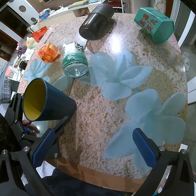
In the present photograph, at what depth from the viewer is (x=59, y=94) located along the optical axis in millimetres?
157

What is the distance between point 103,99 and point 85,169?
0.192 metres

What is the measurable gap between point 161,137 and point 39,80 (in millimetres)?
281

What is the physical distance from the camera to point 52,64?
0.290 meters

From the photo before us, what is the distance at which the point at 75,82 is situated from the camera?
9.70 inches

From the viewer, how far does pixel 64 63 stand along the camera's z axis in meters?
0.196

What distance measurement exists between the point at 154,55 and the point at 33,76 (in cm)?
43.7

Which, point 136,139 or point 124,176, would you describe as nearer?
point 136,139

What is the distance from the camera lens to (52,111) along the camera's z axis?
13.9cm

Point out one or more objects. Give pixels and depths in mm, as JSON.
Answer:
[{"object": "desk", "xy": [124, 105], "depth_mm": 204}]

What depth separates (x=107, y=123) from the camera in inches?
8.04

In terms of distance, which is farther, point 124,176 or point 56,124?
point 56,124

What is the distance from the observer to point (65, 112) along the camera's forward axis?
0.184m

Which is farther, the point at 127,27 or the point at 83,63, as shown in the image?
the point at 127,27

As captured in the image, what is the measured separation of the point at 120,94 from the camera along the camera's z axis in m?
0.211

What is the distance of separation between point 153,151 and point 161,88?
0.593 feet

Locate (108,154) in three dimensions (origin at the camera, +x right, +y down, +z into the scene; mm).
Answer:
(25, 130, 187)

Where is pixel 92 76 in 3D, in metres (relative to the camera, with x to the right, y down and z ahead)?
(-0.015, -0.056, 0.238)
